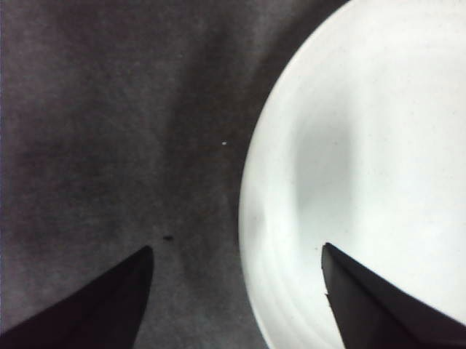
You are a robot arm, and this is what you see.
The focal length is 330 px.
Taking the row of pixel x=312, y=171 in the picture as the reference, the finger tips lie below it.
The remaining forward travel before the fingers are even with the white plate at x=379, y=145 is 4.8 cm.
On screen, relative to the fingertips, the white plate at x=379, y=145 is higher.
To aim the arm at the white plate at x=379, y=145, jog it 6.6 cm to the right and 2.8 cm up.
